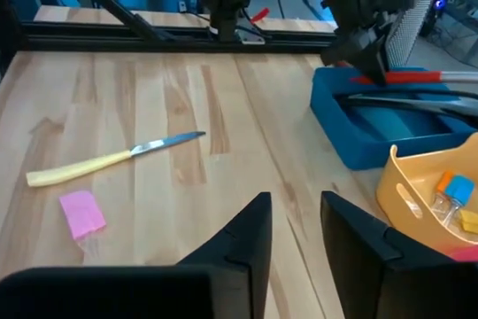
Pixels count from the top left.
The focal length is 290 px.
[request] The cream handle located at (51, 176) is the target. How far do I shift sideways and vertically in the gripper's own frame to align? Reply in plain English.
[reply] The gripper should go 0.268 metres left and 0.081 metres down.
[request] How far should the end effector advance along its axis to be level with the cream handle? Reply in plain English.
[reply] Roughly 0.204 metres.
